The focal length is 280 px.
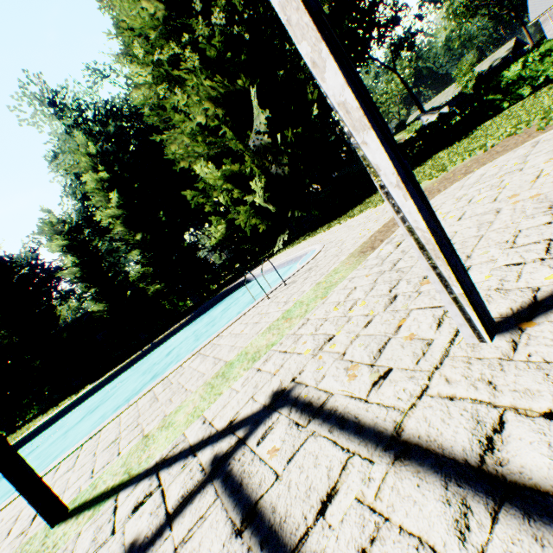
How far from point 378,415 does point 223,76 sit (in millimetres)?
20893

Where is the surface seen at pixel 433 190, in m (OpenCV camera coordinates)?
(4.26, -2.34, 7.51)

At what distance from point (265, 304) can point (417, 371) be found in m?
5.28

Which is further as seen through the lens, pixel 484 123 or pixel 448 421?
pixel 484 123

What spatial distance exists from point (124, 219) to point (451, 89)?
69691 mm

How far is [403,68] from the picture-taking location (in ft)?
233

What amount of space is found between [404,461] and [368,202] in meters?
14.1

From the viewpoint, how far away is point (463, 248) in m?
3.34

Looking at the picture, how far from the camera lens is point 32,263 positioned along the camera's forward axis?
3834 cm

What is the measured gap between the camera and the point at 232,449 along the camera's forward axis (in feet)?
8.16

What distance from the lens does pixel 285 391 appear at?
2.83 m

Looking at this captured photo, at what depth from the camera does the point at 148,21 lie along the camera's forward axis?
1789cm

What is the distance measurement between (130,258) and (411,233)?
39.7 metres

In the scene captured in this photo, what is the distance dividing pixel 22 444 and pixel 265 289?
13419 mm

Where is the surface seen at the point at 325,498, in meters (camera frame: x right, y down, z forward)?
(0.28, 1.26, 1.58)

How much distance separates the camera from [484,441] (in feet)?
4.47

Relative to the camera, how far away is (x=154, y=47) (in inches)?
693

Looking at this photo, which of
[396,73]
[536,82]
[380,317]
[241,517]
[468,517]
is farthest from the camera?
[396,73]

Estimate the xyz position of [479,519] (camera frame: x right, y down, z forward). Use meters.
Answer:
(0.82, 0.98, 1.12)

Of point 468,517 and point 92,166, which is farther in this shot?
point 92,166

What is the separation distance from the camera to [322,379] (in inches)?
104

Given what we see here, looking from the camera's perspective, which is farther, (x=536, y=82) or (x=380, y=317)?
(x=536, y=82)

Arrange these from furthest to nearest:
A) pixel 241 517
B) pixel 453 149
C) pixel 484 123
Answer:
1. pixel 484 123
2. pixel 453 149
3. pixel 241 517
